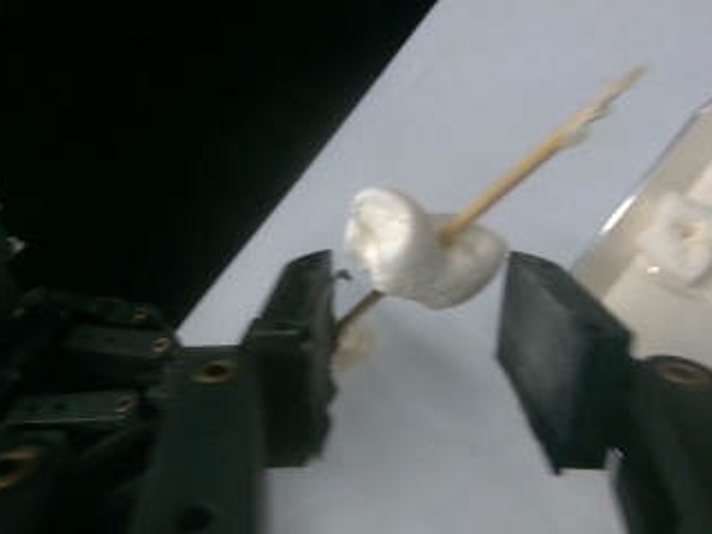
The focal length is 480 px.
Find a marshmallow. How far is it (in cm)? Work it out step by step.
Pixel: (690, 232)
Edge pixels: (663, 275), (704, 206)
Apparent size = √((704 − 663)² + (275 − 206)²) = 80 px
Physical size ≈ 2.8 cm
Depth = focal length × physical size / apparent size = 480 × 2.8 / 80 = 16.8 cm
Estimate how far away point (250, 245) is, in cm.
45.5
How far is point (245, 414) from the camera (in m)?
0.06
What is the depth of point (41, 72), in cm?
82.2
